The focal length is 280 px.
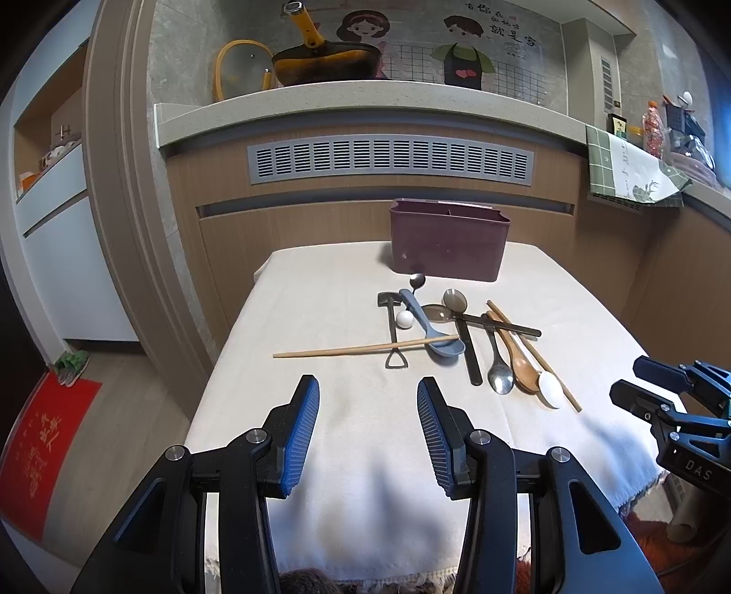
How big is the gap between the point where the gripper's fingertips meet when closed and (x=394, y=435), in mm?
116

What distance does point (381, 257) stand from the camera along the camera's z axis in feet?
1.667

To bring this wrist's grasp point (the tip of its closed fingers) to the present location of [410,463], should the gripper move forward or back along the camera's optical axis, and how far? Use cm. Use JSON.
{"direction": "forward", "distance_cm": 6.5}

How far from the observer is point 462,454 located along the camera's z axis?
0.070 m

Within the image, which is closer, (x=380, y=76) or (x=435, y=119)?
(x=435, y=119)

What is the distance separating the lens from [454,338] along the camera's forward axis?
11.59 inches

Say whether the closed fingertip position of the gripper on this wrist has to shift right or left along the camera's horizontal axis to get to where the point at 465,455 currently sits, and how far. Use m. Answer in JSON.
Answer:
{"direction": "right", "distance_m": 0.029}

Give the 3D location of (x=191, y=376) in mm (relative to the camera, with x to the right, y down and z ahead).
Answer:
(-441, 170, 593)

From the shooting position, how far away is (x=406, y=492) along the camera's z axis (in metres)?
0.174

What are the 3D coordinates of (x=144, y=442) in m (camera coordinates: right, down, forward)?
(-0.748, 0.450, 0.641)

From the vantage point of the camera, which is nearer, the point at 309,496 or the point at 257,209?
the point at 309,496

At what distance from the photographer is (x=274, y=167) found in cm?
47.3

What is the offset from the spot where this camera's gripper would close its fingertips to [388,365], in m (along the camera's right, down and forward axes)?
(0.023, 0.024, 0.157)

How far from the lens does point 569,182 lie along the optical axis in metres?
0.488

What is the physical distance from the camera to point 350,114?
16.84 inches

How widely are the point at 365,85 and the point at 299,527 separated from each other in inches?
23.20

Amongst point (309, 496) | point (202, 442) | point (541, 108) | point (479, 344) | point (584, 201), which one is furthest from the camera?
point (584, 201)

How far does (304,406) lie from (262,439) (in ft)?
0.076

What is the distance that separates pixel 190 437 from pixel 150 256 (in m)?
0.407

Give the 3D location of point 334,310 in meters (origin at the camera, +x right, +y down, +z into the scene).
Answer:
(-0.043, 0.003, 0.373)

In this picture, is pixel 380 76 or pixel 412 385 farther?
pixel 380 76

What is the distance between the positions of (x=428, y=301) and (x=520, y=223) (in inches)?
14.10

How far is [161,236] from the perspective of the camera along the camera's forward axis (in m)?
0.448

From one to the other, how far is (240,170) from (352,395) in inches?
18.77

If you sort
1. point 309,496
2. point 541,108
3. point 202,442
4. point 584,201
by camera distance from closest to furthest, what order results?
point 309,496
point 202,442
point 541,108
point 584,201

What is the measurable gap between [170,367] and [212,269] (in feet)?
0.902

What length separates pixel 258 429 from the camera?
0.257 feet
